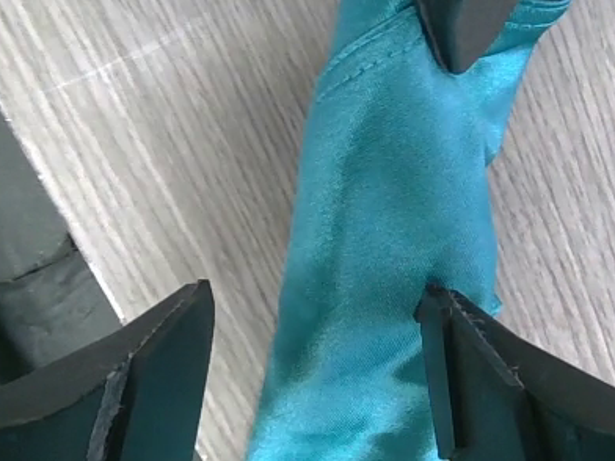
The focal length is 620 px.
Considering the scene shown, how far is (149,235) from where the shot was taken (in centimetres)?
17.2

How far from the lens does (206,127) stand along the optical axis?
165 millimetres

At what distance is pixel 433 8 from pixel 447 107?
2.5cm

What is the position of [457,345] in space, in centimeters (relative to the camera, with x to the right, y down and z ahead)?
(3.0, 2.3, 12.0)

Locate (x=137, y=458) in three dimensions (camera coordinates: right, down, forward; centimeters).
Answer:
(-2.6, 3.5, 9.4)

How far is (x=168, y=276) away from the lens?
0.574 feet

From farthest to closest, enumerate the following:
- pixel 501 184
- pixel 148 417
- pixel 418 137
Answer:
pixel 501 184
pixel 418 137
pixel 148 417

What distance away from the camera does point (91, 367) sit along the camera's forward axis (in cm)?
9.3

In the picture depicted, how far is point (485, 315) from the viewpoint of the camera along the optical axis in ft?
0.399

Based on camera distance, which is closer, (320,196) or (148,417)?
(148,417)

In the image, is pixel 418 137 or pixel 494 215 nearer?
pixel 418 137

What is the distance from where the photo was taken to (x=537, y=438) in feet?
0.242

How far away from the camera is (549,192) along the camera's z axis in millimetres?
172

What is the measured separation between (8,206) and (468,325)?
0.452ft

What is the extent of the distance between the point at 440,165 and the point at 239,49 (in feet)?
0.211

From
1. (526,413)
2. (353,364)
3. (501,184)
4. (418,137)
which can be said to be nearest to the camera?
(526,413)

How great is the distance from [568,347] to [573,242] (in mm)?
33

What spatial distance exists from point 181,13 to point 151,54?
13 mm

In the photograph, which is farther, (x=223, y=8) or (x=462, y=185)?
(x=223, y=8)

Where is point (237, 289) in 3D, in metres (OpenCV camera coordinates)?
(-0.020, 0.017, 0.176)

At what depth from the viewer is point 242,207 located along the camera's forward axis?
0.171 metres

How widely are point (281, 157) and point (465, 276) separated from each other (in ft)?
0.194

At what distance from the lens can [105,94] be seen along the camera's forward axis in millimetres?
162
